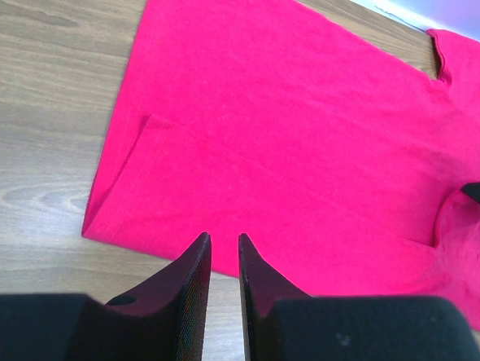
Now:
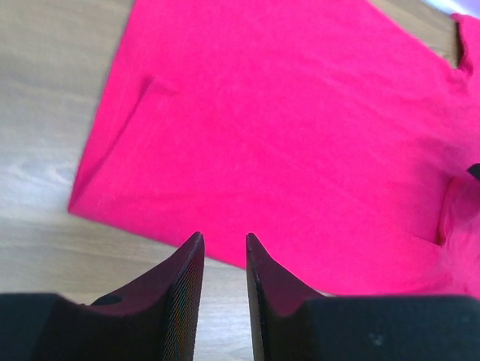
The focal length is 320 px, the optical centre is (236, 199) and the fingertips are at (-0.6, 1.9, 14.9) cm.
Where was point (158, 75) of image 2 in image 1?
[154, 112]
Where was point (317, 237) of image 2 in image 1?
[311, 246]
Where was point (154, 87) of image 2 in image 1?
[151, 123]
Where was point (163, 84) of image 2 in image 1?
[159, 120]
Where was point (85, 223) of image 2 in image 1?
[97, 245]
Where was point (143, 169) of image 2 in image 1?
[145, 194]
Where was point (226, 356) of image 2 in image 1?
out of view
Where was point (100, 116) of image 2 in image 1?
[106, 152]
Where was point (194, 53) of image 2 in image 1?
[185, 90]
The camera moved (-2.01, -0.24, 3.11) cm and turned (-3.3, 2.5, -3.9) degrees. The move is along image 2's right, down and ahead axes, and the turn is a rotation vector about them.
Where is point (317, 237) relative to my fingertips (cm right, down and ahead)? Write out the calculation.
Same point in image 1: (311, 246)
Lens distortion: small
Without the rotation = (311, 246) rotated by (3.3, -2.5, 3.9) degrees = (293, 231)
Parallax in x = 293 - 317 = -24 px
Pixels from centre = 293 - 236 = 57 px
Depth = (focal length * move right - pixels from centre * move ahead) / parallax = (320 * (-2.01) - 57 * 3.11) / (-24) = (-643.2 - 177.27) / (-24) = -820.47 / (-24) = 34.2 cm
Right of the camera = (x - centre x) * depth / focal length = (317 - 236) * 34.2 / 320 = 8.7 cm
Down from the camera = (y - centre y) * depth / focal length = (237 - 199) * 34.2 / 320 = 4.1 cm
Offset = (right, down, depth) - fingertips = (8.7, 4.1, 34.2) - (-0.6, 1.9, 14.9) = (9.3, 2.2, 19.3) cm
Would the fingertips close on that exact spot? no
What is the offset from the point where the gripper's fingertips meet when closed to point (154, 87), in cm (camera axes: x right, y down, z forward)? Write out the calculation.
Same point in image 1: (151, 123)
Lens distortion: small, but the parallax is too slight for a reliable depth
Estimated depth: about 26.3 cm
Right of the camera = (x - centre x) * depth / focal length = (154 - 236) * 26.3 / 320 = -6.7 cm
Down from the camera = (y - centre y) * depth / focal length = (87 - 199) * 26.3 / 320 = -9.2 cm
Offset = (right, down, depth) - fingertips = (-6.7, -9.2, 26.3) - (-0.6, 1.9, 14.9) = (-6.1, -11.1, 11.4) cm
Would the fingertips close on that exact spot? no
